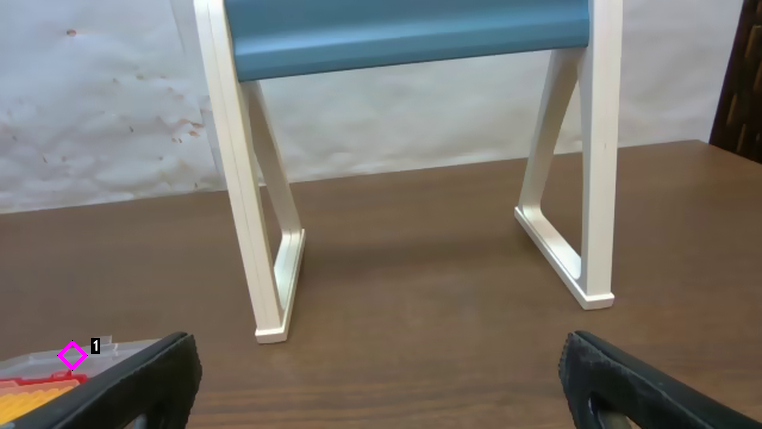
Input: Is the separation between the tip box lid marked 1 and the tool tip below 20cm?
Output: No.
